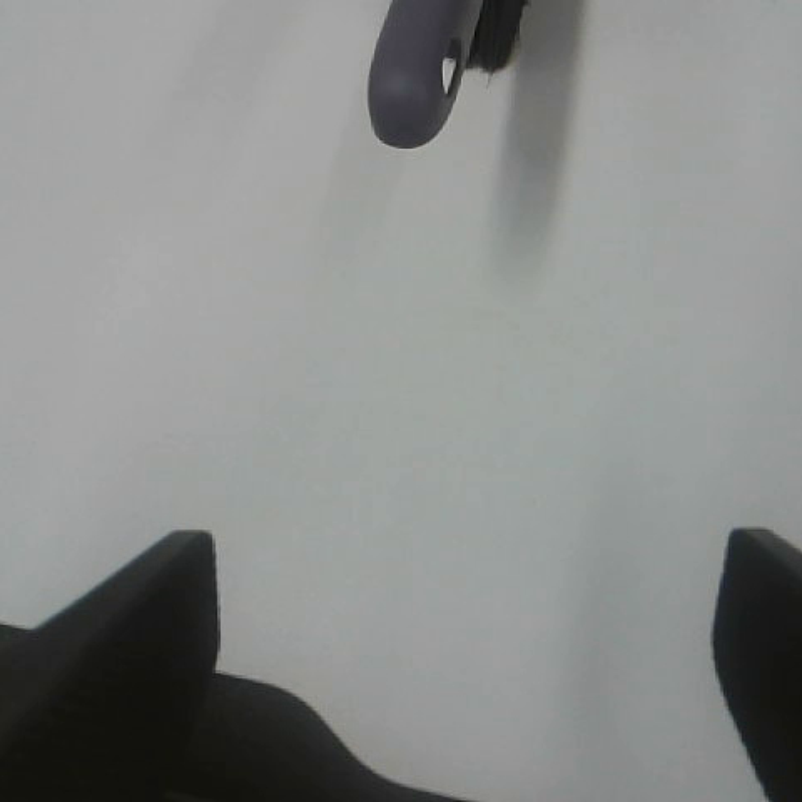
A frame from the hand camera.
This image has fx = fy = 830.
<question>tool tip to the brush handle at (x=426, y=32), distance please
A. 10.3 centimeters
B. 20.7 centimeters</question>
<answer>B</answer>
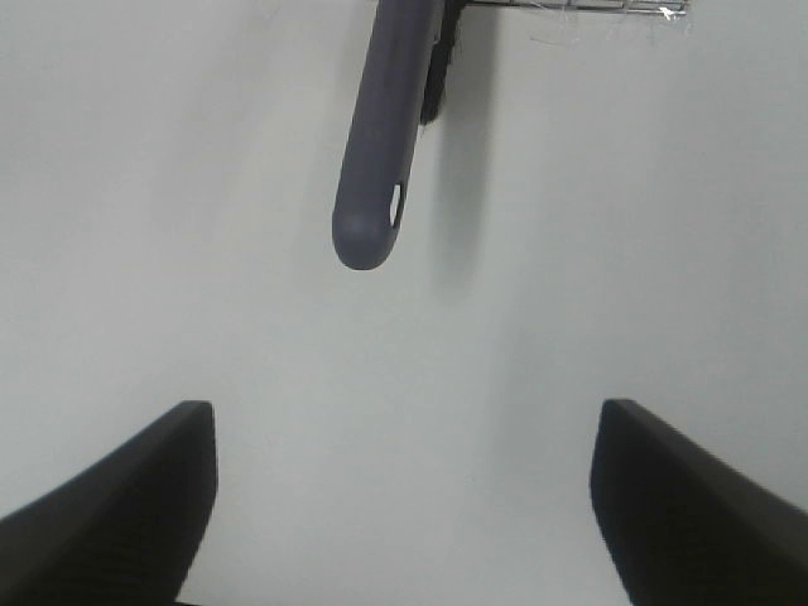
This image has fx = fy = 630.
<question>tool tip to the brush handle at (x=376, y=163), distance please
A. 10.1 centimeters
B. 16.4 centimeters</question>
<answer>B</answer>
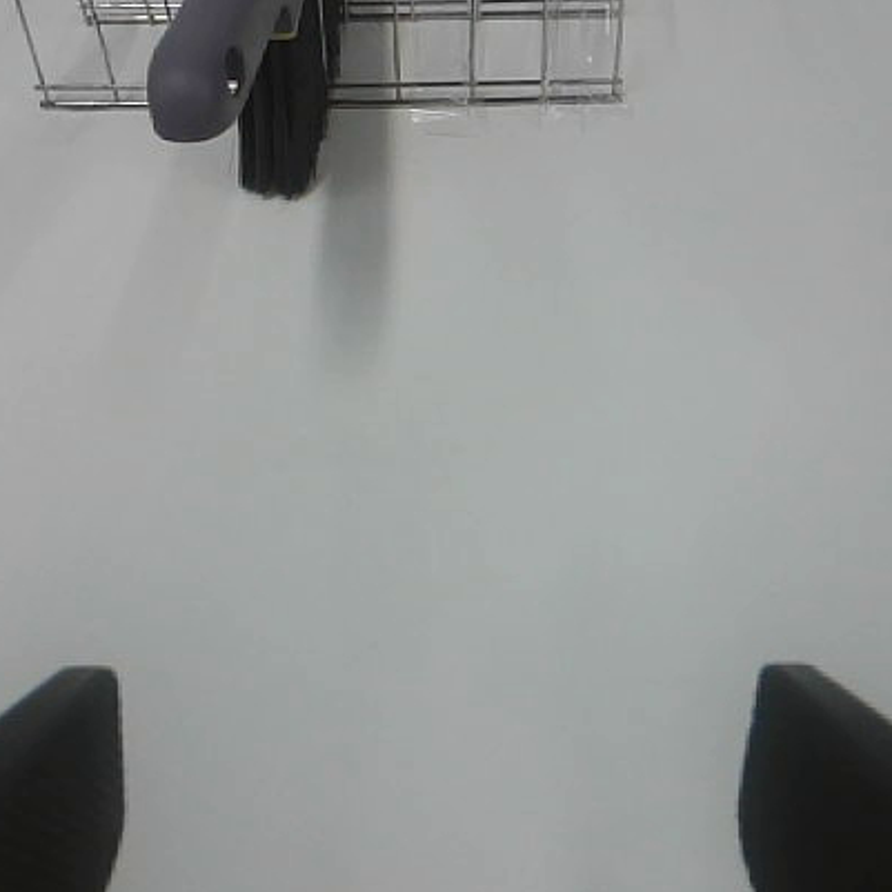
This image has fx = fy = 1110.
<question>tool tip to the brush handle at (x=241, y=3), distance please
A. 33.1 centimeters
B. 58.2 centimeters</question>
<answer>A</answer>
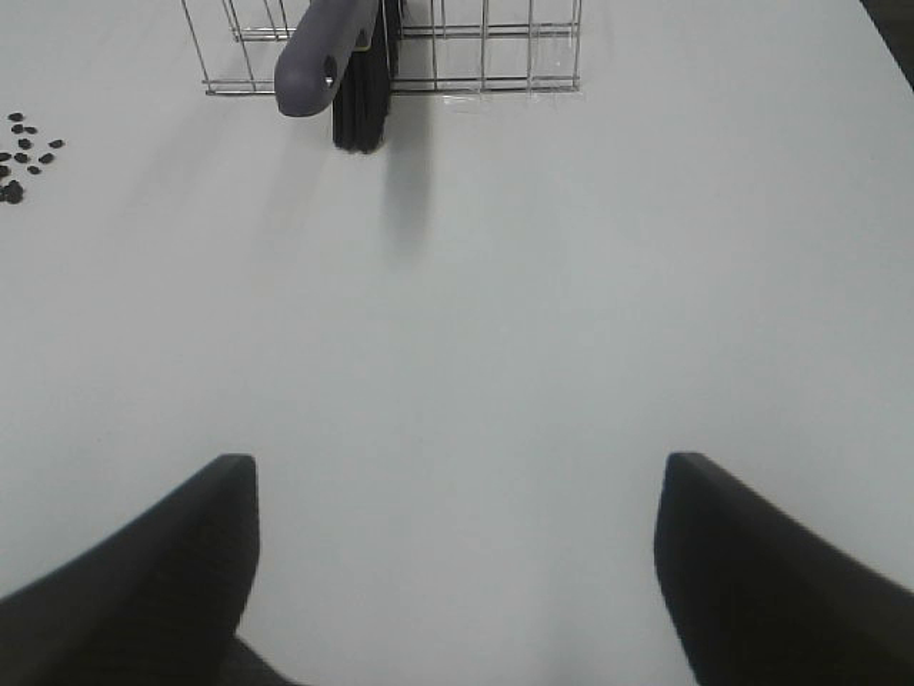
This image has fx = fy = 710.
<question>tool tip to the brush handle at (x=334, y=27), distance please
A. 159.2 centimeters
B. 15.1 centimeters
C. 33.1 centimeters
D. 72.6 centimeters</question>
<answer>C</answer>
